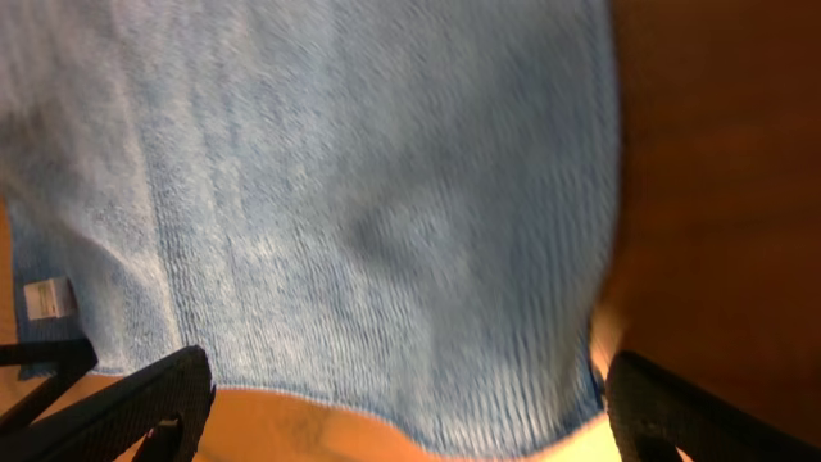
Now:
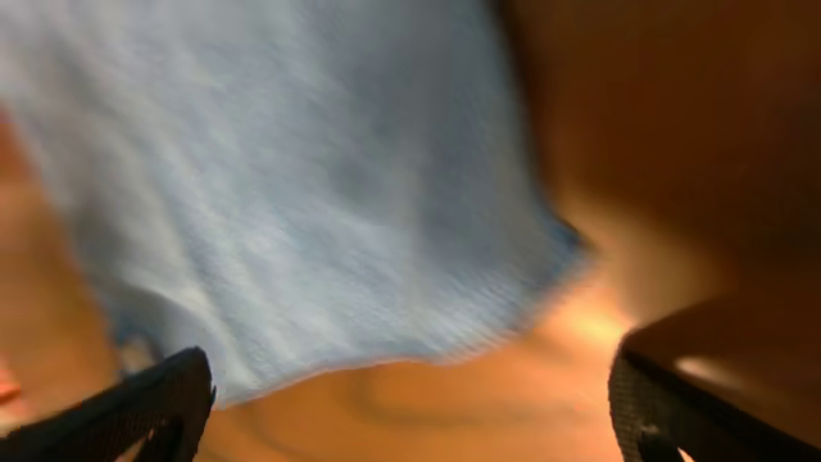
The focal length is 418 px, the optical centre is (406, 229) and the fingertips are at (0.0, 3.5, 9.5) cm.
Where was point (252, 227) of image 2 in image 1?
[247, 227]
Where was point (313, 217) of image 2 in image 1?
[325, 248]
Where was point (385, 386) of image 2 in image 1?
[342, 432]
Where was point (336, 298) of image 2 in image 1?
[320, 333]
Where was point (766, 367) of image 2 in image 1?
out of view
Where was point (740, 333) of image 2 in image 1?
out of view
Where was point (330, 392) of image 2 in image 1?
[272, 411]
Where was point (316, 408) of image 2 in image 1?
[248, 421]
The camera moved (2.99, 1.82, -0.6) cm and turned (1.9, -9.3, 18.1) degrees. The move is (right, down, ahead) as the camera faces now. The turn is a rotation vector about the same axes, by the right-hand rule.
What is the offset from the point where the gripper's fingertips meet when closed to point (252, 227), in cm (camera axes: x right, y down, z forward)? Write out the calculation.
Same point in image 1: (247, 227)
Lens distortion: small
Without the rotation = (247, 227) rotated by (-1.9, 9.3, -18.1) degrees = (328, 277)
Parallax in x = 328 − 252 = 76 px
Pixels from centre = 328 − 406 = -78 px
Depth = (focal length × move right − pixels from centre × move ahead) ÷ parallax = (418 × 2.99 − (-78) × (-0.6)) ÷ 76 = (1249.82 − 46.8) ÷ 76 = 1203.02 ÷ 76 = 15.8 cm
Right of the camera = (x − centre x) × depth ÷ focal length = (252 − 406) × 15.8 ÷ 418 = -5.8 cm
Down from the camera = (y − centre y) × depth ÷ focal length = (227 − 229) × 15.8 ÷ 418 = -0.1 cm
From the fingertips = (right, down, depth) − fingertips = (-5.8, -0.1, 15.8) − (0.0, 3.5, 9.5) = (-5.8, -3.6, 6.3) cm
Would closing now pinch that exact spot? no
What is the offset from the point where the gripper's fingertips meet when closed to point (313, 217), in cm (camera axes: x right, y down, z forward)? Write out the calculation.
Same point in image 1: (325, 248)
Lens distortion: small
Without the rotation = (325, 248) rotated by (-1.9, 9.3, -18.1) degrees = (404, 275)
Parallax in x = 404 − 313 = 91 px
Pixels from centre = 404 − 406 = -2 px
Depth = (focal length × move right − pixels from centre × move ahead) ÷ parallax = (418 × 2.99 − (-2) × (-0.6)) ÷ 91 = (1249.82 − 1.2) ÷ 91 = 1248.62 ÷ 91 = 13.7 cm
Right of the camera = (x − centre x) × depth ÷ focal length = (313 − 406) × 13.7 ÷ 418 = -3.0 cm
Down from the camera = (y − centre y) × depth ÷ focal length = (217 − 229) × 13.7 ÷ 418 = -0.4 cm
From the fingertips = (right, down, depth) − fingertips = (-3.0, -0.4, 13.7) − (0.0, 3.5, 9.5) = (-3.0, -3.9, 4.2) cm
Would closing now pinch that exact spot? no
